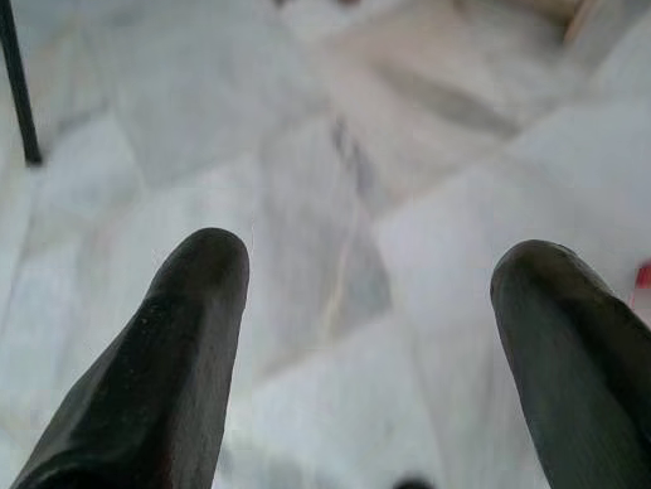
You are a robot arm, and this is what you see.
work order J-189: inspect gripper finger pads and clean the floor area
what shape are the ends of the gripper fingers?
rounded, blunt tips
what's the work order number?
J-189
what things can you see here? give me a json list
["two dark gripper fingers", "stone tile floor", "thin black rod", "red object at the right edge", "small dark object at the bottom edge", "brownish object at the top right"]
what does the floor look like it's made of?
it looks like it's made of marble or a similar polished stone.
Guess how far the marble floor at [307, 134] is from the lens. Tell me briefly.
That's 81 cm.
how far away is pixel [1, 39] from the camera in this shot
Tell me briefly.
That's 71 cm.
